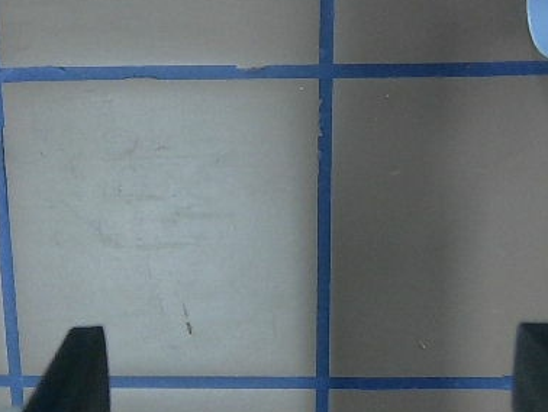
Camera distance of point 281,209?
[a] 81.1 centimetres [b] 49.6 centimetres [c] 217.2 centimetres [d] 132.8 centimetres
[b] 49.6 centimetres

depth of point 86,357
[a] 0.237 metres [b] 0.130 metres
[b] 0.130 metres

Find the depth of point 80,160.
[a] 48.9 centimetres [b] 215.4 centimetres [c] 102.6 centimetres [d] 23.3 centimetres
[a] 48.9 centimetres

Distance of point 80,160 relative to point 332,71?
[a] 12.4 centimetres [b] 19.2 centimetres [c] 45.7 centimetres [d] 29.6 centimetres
[b] 19.2 centimetres

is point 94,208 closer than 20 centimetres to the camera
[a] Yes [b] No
[b] No

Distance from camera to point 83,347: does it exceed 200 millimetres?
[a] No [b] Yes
[a] No

